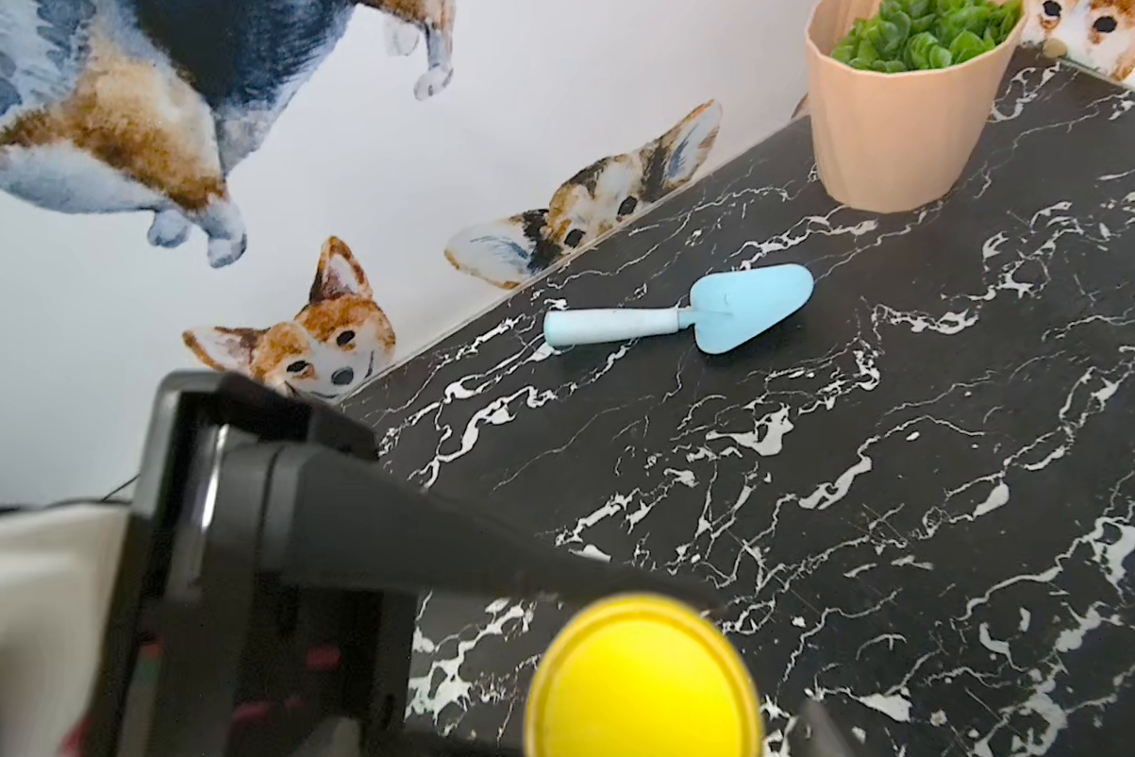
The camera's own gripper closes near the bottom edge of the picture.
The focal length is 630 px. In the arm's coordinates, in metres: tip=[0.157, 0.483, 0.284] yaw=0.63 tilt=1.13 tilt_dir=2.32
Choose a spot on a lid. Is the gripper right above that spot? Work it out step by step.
Lid: pixel (643, 732)
Spot straight below the gripper: (587, 751)
Offset right in the picture ≈ 0.010 m
Offset up in the picture ≈ 0.000 m
Picture right, in the arm's axes = (cos(yaw), sin(yaw)) = (cos(0.63), sin(0.63)) = (0.808, 0.589)
Picture up, in the arm's axes = (-sin(yaw), cos(yaw)) = (-0.589, 0.808)
Move = offset right * picture right + offset up * picture up = 0.010 * (0.808, 0.589) + 0.000 * (-0.589, 0.808) = (0.008, 0.006) m
Goal = tip + move = (0.157, 0.483) + (0.008, 0.006) = (0.165, 0.489) m
Distance to move = sqrt(0.008^2 + 0.006^2) = 0.010 m
Lined up (within 0.02 m)? 0.010 < 0.02, so yes
